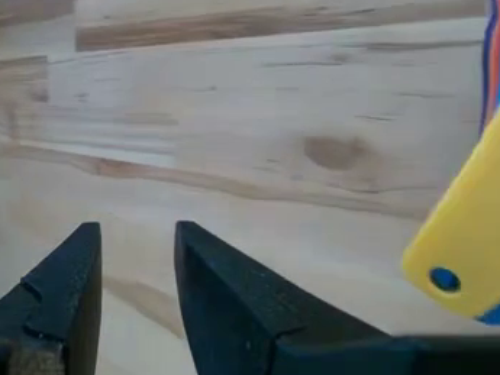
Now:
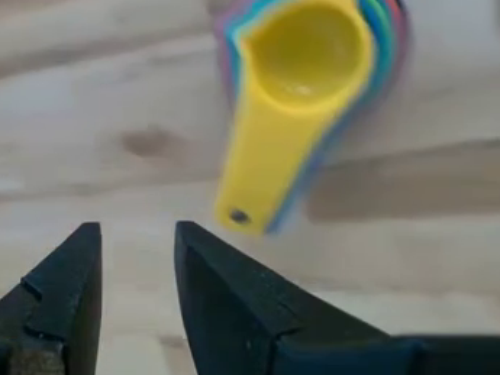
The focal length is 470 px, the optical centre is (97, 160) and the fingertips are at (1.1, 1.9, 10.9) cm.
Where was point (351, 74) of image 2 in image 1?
out of view
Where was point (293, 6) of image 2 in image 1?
out of view
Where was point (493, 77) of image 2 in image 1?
out of view
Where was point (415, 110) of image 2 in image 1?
out of view
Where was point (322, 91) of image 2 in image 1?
out of view
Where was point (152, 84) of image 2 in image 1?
[367, 79]
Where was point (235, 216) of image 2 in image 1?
[439, 277]
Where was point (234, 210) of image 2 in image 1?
[438, 268]
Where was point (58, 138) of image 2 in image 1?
[226, 121]
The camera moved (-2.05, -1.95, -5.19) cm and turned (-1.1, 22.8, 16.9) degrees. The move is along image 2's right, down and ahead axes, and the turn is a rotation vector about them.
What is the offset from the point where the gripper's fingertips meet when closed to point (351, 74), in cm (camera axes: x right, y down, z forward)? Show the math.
In image 1: out of view, so can't triangulate
Estimated depth ≈ 21.1 cm
Right of the camera = (x - centre x) × depth / focal length = (351 - 97) × 21.1 / 470 = 11.4 cm
Down from the camera = (y - centre y) × depth / focal length = (74 - 160) × 21.1 / 470 = -3.9 cm
From the fingertips = (right, down, depth) - fingertips = (11.4, -3.9, 21.1) - (1.1, 1.9, 10.9) = (10.3, -5.8, 10.2) cm
Between the fingers? no
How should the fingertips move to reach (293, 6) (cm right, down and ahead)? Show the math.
In image 1: out of view, so can't triangulate
Estimated depth ≈ 21.3 cm
Right of the camera = (x - centre x) × depth / focal length = (293 - 97) × 21.3 / 470 = 8.9 cm
Down from the camera = (y - centre y) × depth / focal length = (6 - 160) × 21.3 / 470 = -7.0 cm
From the fingertips = (right, down, depth) - fingertips = (8.9, -7.0, 21.3) - (1.1, 1.9, 10.9) = (7.8, -8.9, 10.4) cm
Between the fingers? no
